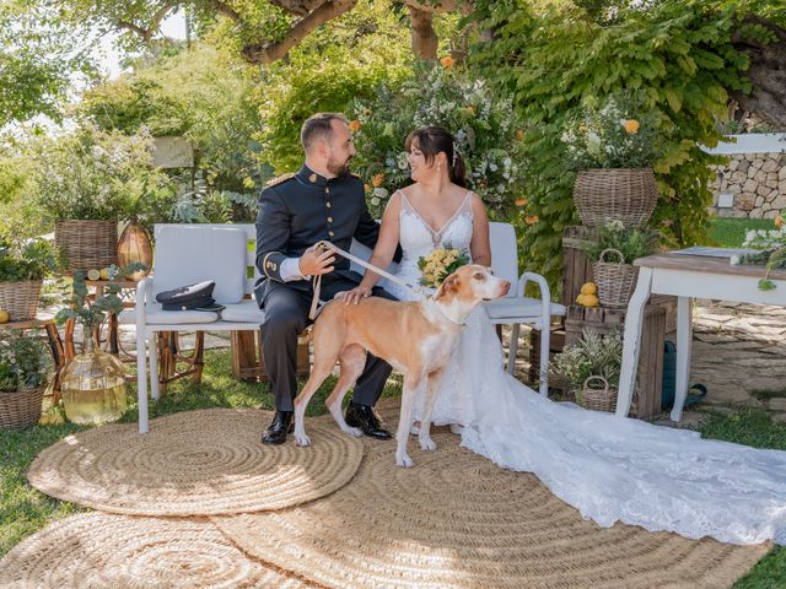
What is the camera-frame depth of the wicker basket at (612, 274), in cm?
466.8
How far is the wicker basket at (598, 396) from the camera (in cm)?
468.4
